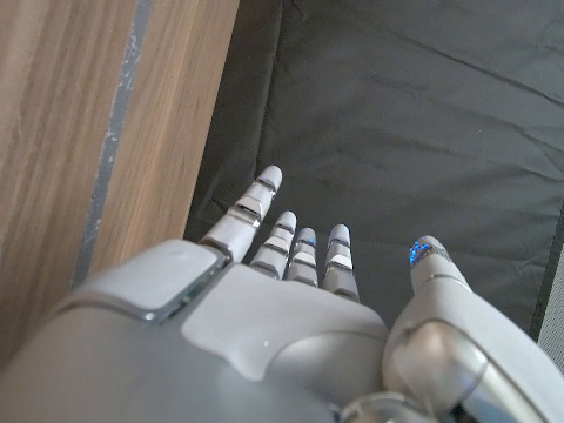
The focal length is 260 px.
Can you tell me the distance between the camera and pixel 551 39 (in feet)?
1.691

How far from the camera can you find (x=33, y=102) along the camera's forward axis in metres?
0.152

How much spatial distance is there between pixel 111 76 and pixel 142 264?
0.608 feet

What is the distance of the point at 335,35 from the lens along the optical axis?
1.602 ft

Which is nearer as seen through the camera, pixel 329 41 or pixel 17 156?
pixel 17 156

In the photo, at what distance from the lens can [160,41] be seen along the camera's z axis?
25.8 cm

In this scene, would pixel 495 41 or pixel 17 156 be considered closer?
pixel 17 156

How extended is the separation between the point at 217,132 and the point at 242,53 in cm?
13.7

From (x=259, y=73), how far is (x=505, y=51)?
53.2 centimetres

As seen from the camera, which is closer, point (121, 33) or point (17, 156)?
point (17, 156)

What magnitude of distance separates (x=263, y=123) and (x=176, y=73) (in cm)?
19.8

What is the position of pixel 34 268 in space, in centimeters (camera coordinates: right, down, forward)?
(-14.2, 3.1, 17.7)

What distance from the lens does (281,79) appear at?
48.6 cm

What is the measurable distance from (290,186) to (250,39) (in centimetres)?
24.9

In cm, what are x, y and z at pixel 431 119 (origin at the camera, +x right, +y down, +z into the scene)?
(31.2, -17.8, 50.6)

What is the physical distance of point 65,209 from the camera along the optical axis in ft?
0.628

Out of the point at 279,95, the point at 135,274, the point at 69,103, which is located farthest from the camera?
the point at 279,95

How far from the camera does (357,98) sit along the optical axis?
1.623 ft

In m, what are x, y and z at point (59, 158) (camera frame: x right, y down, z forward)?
(-0.127, -0.028, 0.176)

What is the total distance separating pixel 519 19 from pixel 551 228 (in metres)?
0.449

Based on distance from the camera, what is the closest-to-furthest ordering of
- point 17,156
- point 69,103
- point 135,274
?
point 135,274, point 17,156, point 69,103

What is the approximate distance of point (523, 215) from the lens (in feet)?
1.755

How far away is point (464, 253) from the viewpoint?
0.529 metres
